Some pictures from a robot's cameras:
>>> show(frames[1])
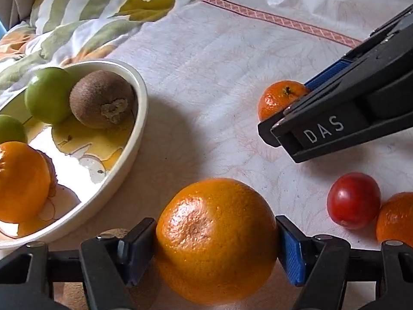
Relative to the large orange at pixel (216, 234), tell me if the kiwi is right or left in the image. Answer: Left.
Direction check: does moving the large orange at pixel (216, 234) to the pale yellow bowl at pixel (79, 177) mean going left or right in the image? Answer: Left.
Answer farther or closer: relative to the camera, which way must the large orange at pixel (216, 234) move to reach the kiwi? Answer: Farther.
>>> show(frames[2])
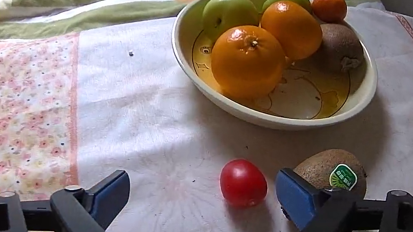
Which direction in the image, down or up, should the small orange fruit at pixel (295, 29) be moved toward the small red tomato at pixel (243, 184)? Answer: Down.
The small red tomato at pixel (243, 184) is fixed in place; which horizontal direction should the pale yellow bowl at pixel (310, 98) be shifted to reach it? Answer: Left.
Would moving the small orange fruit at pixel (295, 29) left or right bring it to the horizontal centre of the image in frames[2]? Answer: Left.
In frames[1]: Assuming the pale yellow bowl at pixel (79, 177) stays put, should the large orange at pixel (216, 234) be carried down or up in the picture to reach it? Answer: Up.
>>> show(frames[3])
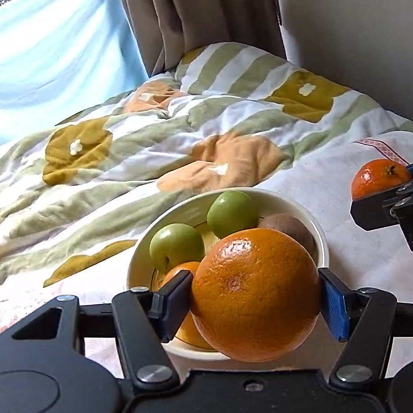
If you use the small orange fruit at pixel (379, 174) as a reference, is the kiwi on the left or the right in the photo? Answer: Left.
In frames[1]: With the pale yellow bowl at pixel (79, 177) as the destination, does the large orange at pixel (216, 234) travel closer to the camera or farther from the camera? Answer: Farther.
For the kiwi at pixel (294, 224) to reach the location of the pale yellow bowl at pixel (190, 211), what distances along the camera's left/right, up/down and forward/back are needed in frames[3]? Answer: Left 11.1 cm / up 1.0 cm / forward 6.5 cm.
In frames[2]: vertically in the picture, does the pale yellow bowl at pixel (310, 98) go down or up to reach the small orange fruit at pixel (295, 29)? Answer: Up.
